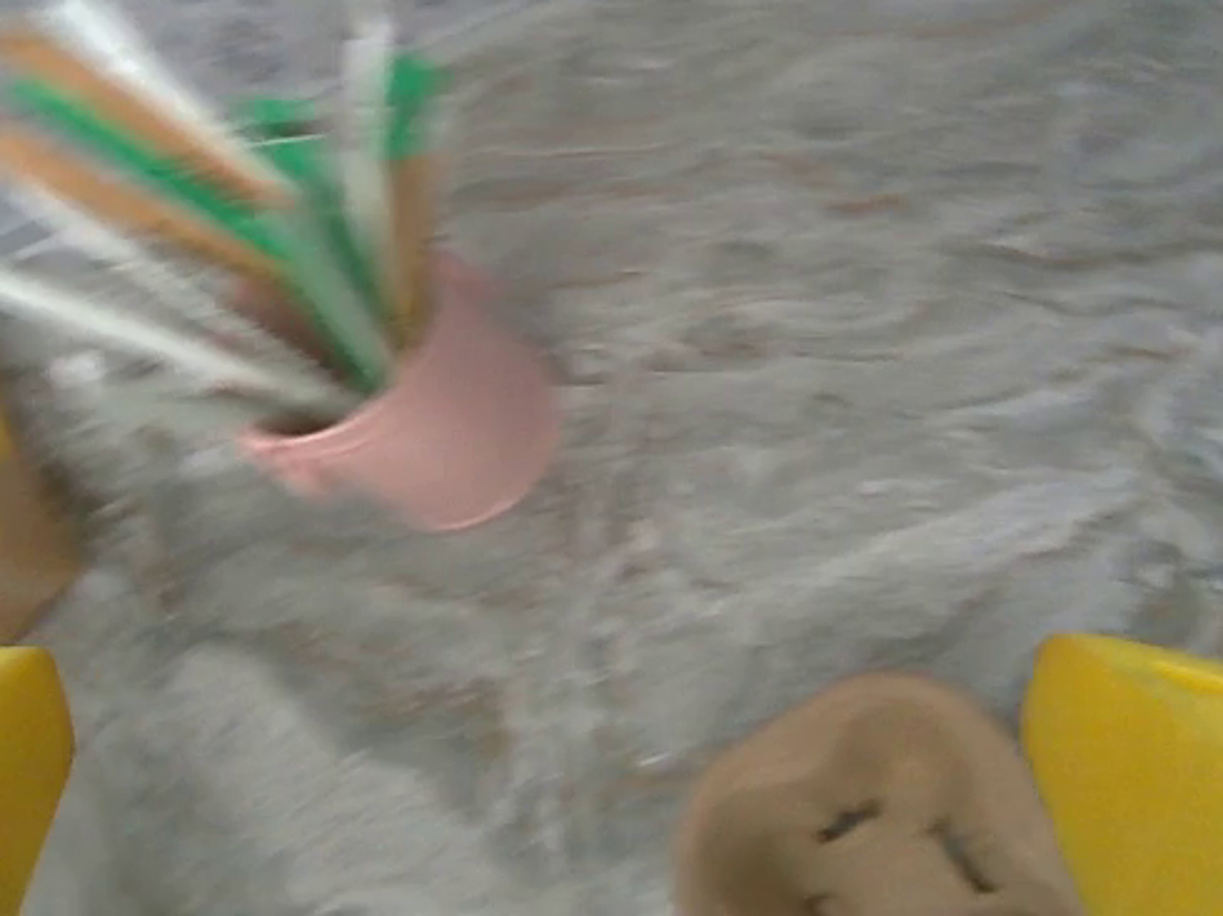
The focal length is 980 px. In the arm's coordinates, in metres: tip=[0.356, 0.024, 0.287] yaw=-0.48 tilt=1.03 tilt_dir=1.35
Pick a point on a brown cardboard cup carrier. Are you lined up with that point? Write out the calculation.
Brown cardboard cup carrier: pixel (872, 822)
Going straight down, the gripper lands at: (873, 828)
Error right in the image ≈ 0.000 m
Error up in the image ≈ 0.002 m
Image right, in the arm's axes = (cos(yaw), sin(yaw)) = (cos(-0.48), sin(-0.48)) = (0.887, -0.462)
Image up, in the arm's axes = (-sin(yaw), cos(yaw)) = (0.462, 0.887)
Move = error right · image right + error up · image up = 0.000 · (0.887, -0.462) + 0.002 · (0.462, 0.887) = (0.001, 0.002) m
New position = tip + move = (0.356, 0.024) + (0.001, 0.002) = (0.357, 0.026) m
Length of the move = √(0.001² + 0.002²) = 0.002 m
Lined up (within 0.02 m)? 0.002 < 0.02, so yes
